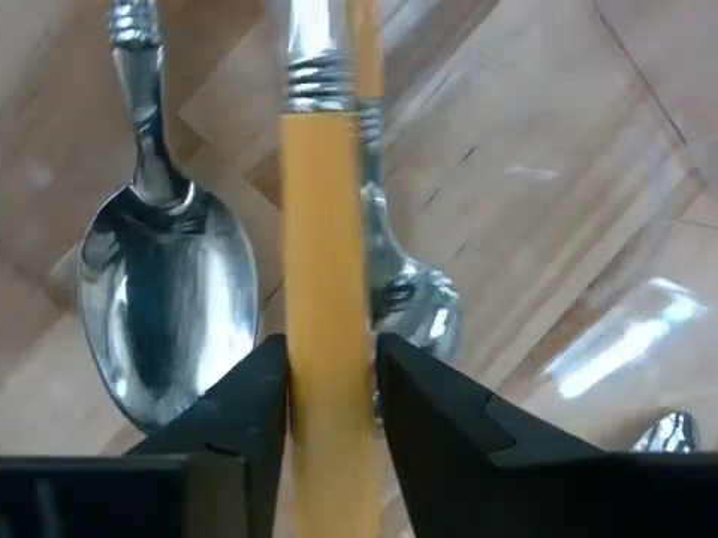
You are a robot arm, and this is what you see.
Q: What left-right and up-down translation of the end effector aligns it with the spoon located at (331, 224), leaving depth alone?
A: Shift it 0.003 metres to the left and 0.033 metres up.
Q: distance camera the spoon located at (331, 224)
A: I'd say 0.092 metres.
